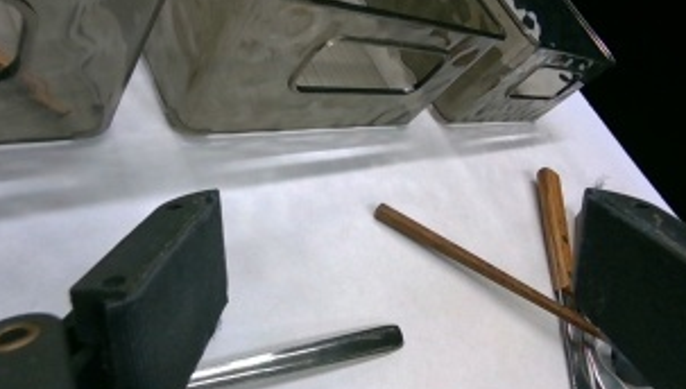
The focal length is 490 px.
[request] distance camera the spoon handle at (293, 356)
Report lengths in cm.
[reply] 17.1cm
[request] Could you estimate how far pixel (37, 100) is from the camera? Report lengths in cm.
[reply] 14.4cm
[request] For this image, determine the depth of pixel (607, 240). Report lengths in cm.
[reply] 8.6cm
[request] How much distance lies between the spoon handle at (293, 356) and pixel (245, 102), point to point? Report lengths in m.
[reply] 0.096m
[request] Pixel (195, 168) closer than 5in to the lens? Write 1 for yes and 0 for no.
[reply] 0
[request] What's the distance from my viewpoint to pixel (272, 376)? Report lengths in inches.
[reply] 6.5in
